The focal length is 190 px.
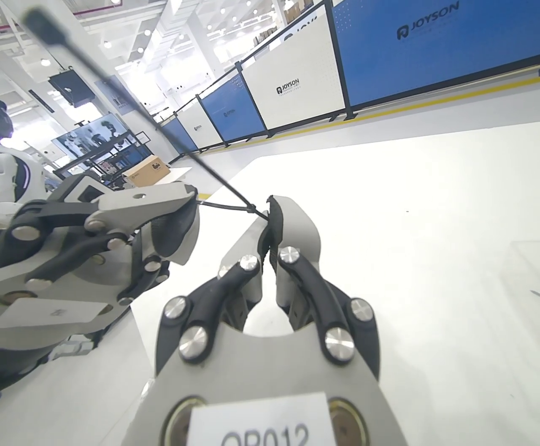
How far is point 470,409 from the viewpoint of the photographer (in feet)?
0.433

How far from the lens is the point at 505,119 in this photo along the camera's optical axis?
3.631ft

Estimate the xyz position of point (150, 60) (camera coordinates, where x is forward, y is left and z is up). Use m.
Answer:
(4.177, 2.931, 3.298)

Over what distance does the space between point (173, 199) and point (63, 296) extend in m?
0.079

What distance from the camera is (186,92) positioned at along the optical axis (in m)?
4.436

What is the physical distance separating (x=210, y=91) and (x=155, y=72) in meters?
2.569

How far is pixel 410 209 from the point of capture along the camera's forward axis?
0.897 feet

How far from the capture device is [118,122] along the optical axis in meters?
3.052

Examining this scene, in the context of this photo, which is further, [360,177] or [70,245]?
[360,177]

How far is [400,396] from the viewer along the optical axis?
5.95 inches

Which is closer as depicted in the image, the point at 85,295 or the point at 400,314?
the point at 85,295

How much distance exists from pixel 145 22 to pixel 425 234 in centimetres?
607.3

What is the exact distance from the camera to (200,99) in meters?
2.997

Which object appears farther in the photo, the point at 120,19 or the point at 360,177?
the point at 120,19

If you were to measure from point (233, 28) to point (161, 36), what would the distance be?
1552 millimetres

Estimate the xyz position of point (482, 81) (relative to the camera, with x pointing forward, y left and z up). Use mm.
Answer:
(1381, -1474, 937)

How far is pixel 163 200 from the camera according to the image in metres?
0.109
